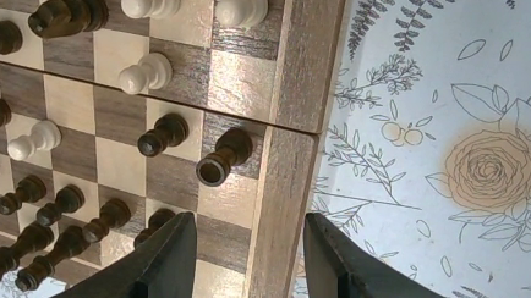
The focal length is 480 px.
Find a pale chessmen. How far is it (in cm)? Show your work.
Location: (44, 137)
Opposite edges: (9, 154), (58, 129)
Size in pixels = sqrt((58 - 9)**2 + (154 - 129)**2) = 55 px
Physical size ~ 2.9 cm
Distance = focal length * physical size / size in pixels = 480 * 2.9 / 55 = 25.3 cm
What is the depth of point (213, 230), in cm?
25.5
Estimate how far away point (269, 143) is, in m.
0.223
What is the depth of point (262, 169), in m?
0.230
